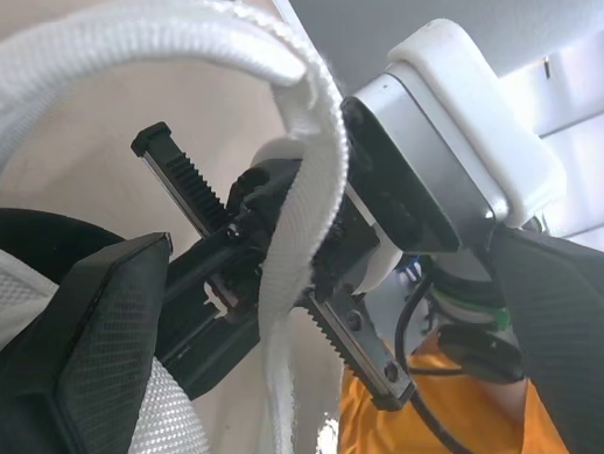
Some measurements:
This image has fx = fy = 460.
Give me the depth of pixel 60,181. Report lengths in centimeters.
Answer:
Roughly 16 centimeters from the viewpoint.
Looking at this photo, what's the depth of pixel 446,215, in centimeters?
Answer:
It's roughly 10 centimeters from the lens.
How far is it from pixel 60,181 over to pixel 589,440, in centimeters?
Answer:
Estimated: 16 centimeters.
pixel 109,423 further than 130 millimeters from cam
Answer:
no
